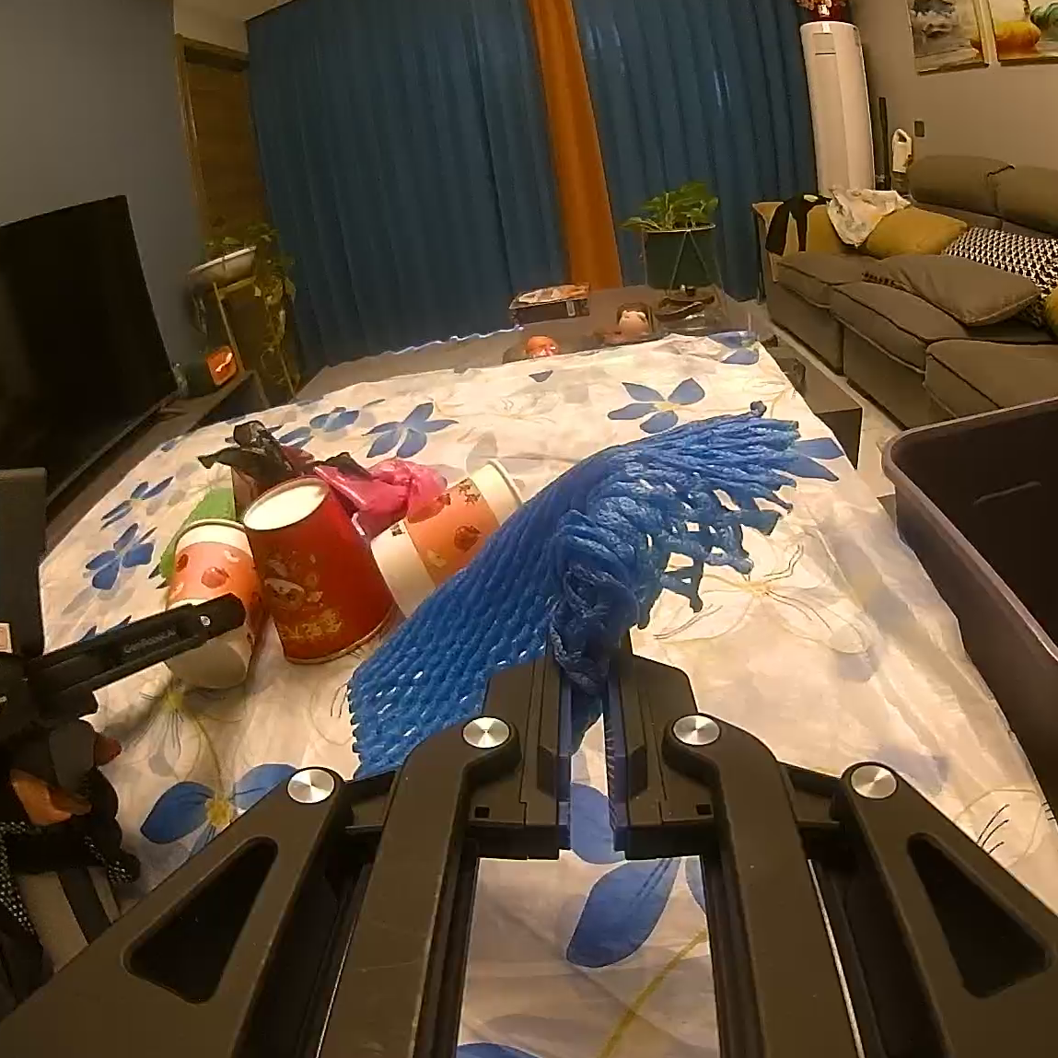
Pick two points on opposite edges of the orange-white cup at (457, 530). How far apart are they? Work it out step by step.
Real size ≈ 7.8 cm
Endpoints: (384, 580), (516, 490)
Size in pixels = √((516 − 384)² + (580 − 490)²) = 160 px
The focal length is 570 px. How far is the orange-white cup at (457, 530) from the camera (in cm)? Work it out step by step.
Depth = focal length × real size ÷ size in pixels = 570 × 7.8 ÷ 160 = 27.8 cm
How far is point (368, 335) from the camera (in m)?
3.135
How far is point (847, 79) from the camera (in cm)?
221.1
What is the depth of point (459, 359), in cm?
279.8
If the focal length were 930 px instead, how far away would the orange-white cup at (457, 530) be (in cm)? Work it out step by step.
Depth = focal length × real size ÷ size in pixels = 930 × 7.8 ÷ 160 = 45.3 cm
